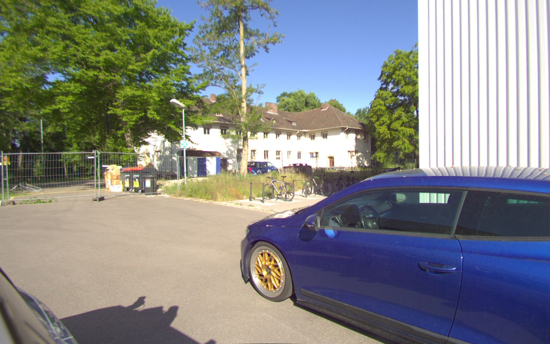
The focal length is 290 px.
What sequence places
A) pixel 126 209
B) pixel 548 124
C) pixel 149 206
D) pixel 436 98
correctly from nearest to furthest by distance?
pixel 548 124 → pixel 436 98 → pixel 126 209 → pixel 149 206

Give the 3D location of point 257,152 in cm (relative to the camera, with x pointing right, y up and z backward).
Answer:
(-213, 290, -4549)

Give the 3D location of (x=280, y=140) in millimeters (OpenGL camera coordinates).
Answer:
(1623, 5080, -49238)

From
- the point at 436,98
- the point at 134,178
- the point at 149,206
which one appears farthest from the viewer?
the point at 134,178

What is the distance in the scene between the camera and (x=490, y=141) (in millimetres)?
5467

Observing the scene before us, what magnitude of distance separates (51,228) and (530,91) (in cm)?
1056

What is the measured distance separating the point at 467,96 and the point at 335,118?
46.4 m

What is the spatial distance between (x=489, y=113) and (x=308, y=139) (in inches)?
1883

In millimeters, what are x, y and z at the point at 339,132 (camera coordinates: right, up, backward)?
(11489, 6384, -48152)

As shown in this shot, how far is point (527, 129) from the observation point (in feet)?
16.7

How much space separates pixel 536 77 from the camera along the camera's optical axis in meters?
4.96

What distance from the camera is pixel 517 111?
5177 mm

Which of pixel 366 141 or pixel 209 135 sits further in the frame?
pixel 366 141

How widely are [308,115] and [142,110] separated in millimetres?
45044

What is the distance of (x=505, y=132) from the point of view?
531cm

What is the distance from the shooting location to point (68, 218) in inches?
335

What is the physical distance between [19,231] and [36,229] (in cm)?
36

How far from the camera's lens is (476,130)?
561 cm

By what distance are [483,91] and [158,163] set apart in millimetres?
37017

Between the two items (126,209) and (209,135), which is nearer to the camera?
(126,209)

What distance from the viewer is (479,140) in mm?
5586

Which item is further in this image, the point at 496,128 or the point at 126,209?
the point at 126,209

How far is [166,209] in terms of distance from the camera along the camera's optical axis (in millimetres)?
10699
